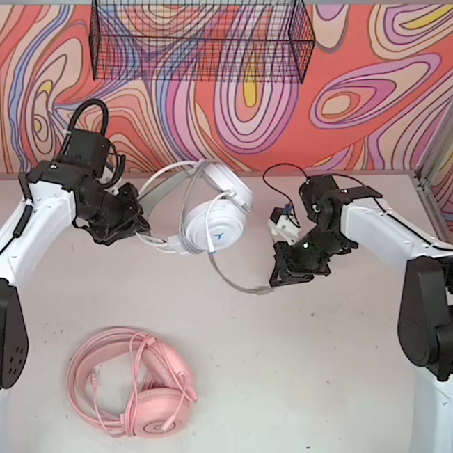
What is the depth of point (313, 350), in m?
0.95
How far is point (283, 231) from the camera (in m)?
0.95
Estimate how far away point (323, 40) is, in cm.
104.0
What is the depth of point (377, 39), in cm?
103.6
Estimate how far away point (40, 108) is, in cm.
114.1
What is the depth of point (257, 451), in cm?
83.6
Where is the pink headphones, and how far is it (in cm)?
(163, 400), 79.4 cm
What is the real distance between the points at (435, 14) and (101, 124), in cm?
69.5
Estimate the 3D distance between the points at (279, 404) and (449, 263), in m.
0.41
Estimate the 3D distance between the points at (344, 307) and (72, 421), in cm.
56.0
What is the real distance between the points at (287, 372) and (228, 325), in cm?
13.8
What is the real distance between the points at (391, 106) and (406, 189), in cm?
21.8
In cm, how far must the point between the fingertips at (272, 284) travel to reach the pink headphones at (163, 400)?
32.7
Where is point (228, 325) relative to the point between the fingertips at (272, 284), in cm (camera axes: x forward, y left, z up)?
-0.4, 8.5, -7.9
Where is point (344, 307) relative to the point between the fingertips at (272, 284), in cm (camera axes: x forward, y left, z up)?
2.1, -14.8, -4.9
